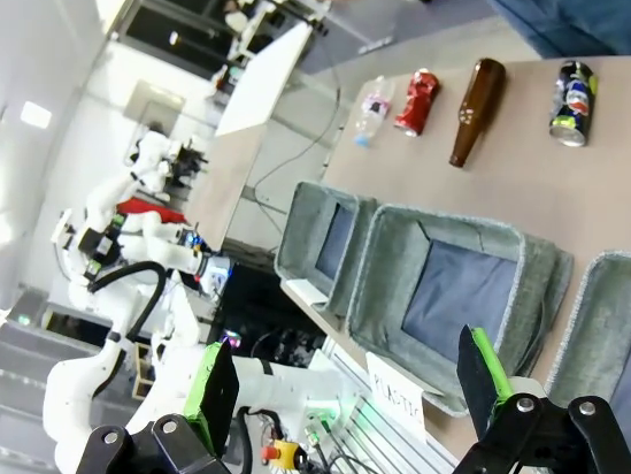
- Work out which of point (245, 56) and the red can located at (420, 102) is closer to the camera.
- the red can located at (420, 102)
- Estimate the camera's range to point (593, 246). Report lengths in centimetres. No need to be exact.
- 42 centimetres
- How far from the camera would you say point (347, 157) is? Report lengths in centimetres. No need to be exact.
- 103 centimetres
